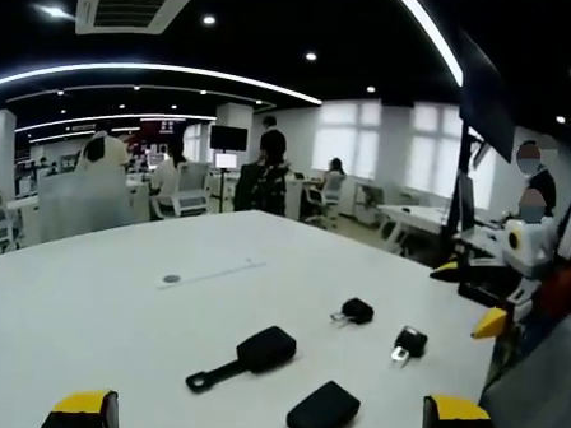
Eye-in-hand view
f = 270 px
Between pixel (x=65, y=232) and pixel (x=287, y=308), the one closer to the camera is pixel (x=287, y=308).
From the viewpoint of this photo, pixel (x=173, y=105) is 231.7 in away.
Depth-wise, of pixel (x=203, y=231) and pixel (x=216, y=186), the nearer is pixel (x=203, y=231).
